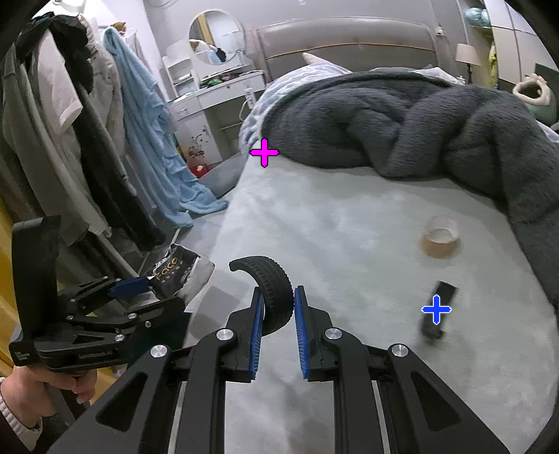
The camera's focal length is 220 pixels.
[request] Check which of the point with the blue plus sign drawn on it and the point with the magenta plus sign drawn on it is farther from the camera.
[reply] The point with the magenta plus sign drawn on it is the more distant one.
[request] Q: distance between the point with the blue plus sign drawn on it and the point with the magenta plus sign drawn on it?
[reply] Around 0.503 m.
